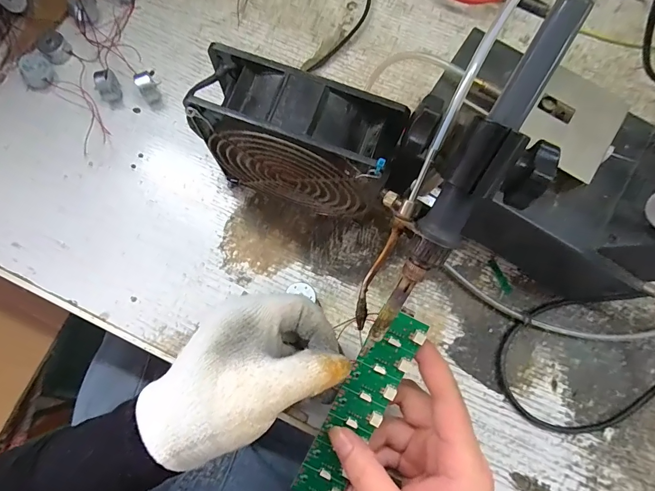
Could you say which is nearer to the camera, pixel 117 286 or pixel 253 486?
pixel 117 286

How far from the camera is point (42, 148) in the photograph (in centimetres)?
30.0

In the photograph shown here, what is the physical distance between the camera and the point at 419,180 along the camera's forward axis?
0.189m

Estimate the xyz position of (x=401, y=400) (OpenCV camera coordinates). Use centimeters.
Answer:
(4.7, 10.1, 24.5)

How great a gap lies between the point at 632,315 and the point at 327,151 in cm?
28.7

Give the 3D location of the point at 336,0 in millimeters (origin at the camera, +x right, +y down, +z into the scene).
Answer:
(7, -235, 356)

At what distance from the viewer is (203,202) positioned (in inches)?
12.14

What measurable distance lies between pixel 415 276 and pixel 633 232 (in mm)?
162

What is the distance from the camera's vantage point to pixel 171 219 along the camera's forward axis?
303 mm

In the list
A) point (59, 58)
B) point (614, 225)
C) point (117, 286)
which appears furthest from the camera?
point (59, 58)

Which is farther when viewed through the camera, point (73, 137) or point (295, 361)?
point (73, 137)

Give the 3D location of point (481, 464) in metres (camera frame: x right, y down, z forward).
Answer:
(0.084, 0.120, 0.208)

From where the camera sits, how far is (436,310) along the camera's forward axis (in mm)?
303

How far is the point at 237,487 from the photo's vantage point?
34.9 cm

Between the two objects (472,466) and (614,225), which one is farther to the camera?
(614,225)

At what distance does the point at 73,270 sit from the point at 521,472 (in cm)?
37.8

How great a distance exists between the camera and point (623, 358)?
11.99 inches

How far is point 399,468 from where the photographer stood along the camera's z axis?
25.5cm

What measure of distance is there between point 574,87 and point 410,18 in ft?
0.596

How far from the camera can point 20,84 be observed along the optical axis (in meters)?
0.307

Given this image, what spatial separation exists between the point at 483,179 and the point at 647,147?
0.179 m

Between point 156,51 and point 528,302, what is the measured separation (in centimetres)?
38.9

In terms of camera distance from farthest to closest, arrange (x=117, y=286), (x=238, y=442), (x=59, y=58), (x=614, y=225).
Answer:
(x=59, y=58)
(x=117, y=286)
(x=614, y=225)
(x=238, y=442)
